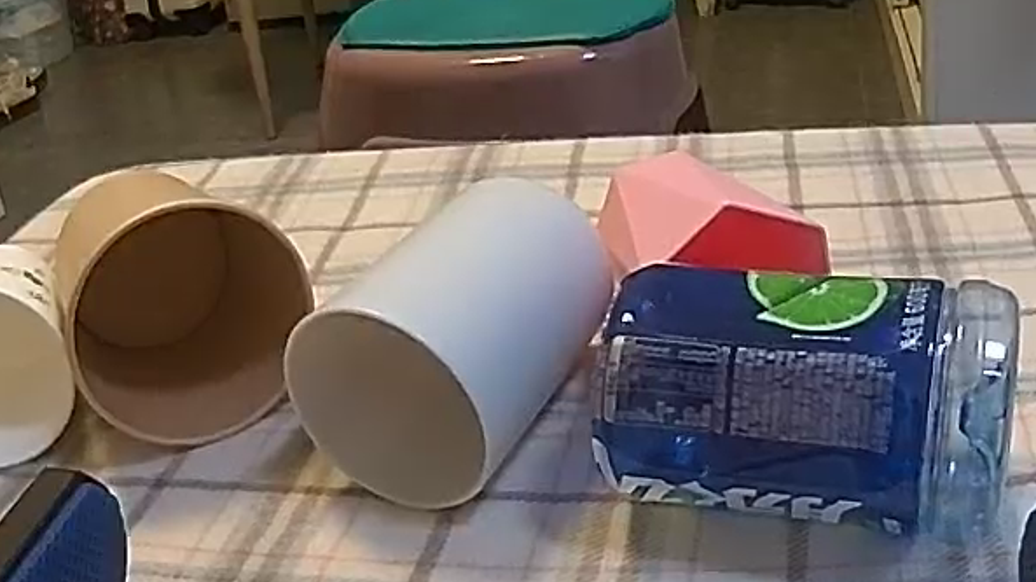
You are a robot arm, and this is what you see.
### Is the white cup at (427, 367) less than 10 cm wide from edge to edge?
Yes.

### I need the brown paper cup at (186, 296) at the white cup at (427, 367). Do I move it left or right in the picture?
Right.

